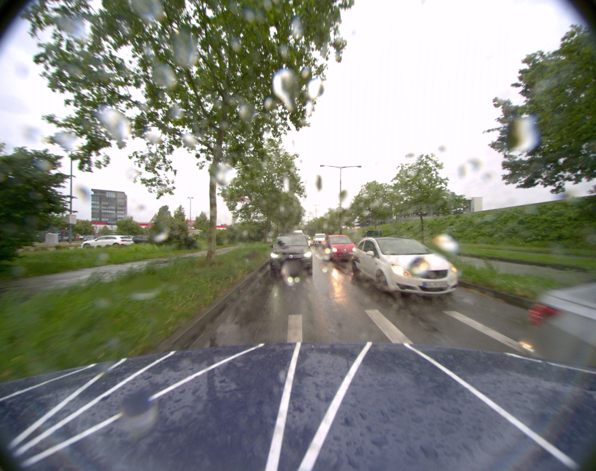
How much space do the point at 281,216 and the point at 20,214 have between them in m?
33.2

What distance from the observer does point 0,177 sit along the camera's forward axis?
6.93 metres

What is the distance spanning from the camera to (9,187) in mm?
7188

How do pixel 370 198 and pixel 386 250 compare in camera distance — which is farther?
pixel 370 198

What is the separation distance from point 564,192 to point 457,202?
22.7ft

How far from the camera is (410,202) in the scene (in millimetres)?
26022

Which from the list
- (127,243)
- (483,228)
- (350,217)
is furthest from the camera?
(350,217)

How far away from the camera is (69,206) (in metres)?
8.29

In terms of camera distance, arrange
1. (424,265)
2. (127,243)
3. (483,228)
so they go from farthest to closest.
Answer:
1. (483,228)
2. (127,243)
3. (424,265)

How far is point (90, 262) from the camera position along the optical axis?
498 inches

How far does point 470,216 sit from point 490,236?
12269mm

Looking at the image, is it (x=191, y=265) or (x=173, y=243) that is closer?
(x=191, y=265)

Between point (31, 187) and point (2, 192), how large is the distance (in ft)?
3.65

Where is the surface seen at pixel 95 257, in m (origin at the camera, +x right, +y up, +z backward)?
(-12.95, -1.28, -13.34)

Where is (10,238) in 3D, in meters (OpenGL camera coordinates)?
(-9.46, -0.02, -6.85)

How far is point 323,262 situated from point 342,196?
52.4 feet

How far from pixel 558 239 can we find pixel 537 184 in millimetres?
7066

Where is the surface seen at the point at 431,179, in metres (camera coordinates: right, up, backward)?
(14.35, 6.34, -22.66)

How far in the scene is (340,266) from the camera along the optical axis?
425 inches

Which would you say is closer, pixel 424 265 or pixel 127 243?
pixel 424 265

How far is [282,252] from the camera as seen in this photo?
27.3 feet

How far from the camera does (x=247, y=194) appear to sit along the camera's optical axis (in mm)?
21823

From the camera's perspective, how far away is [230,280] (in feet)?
21.4
